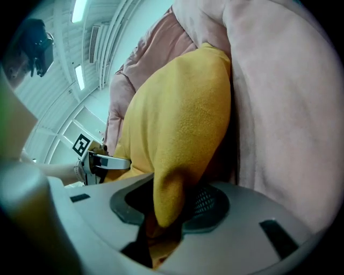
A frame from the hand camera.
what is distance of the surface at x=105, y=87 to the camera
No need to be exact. 3010 millimetres
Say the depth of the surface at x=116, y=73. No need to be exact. 376 millimetres
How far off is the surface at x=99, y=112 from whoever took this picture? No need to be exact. 2953 millimetres
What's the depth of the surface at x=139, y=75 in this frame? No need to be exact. 308 millimetres
